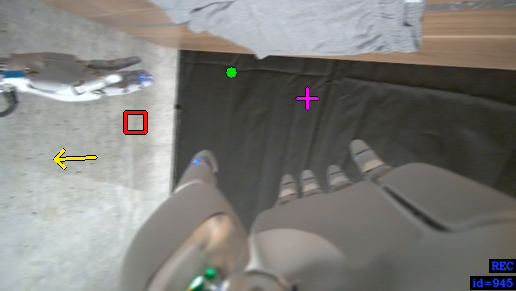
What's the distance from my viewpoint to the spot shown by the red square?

97.3 centimeters.

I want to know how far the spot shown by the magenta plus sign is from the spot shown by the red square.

91.2 centimeters.

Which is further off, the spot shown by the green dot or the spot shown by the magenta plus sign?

The spot shown by the green dot.

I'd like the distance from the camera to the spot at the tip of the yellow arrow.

75.1 centimeters.

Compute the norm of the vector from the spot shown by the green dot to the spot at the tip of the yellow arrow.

81.4 centimeters.

